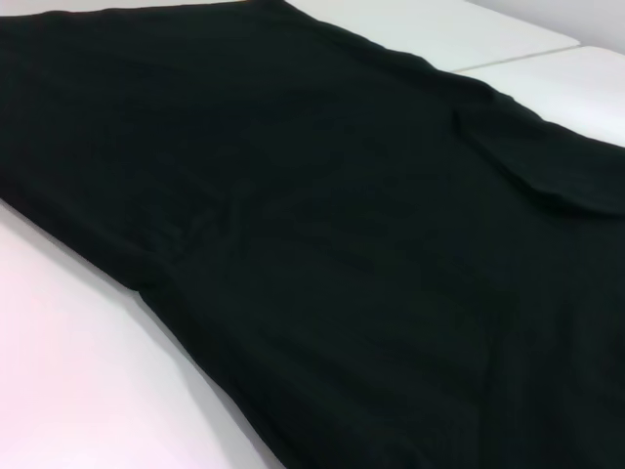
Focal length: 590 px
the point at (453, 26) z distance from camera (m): 0.88
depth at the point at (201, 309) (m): 0.30
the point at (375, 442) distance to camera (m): 0.25
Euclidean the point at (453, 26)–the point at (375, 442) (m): 0.77
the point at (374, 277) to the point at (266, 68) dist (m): 0.34
